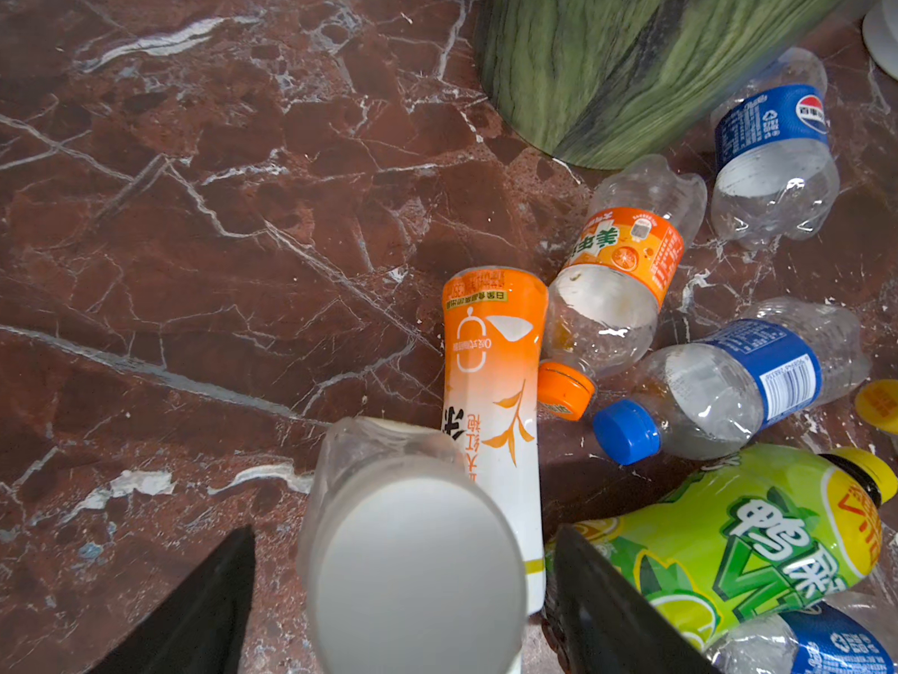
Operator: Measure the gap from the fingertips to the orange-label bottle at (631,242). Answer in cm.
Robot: 20.0 cm
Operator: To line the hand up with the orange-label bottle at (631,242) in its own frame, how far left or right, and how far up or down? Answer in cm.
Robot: right 13.0 cm and up 3.7 cm
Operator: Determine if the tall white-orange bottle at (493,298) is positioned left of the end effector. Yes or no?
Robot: no
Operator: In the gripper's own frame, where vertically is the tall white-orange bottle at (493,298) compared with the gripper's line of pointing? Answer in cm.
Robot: up 1.6 cm
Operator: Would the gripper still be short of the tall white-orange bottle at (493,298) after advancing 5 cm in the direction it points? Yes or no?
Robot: yes
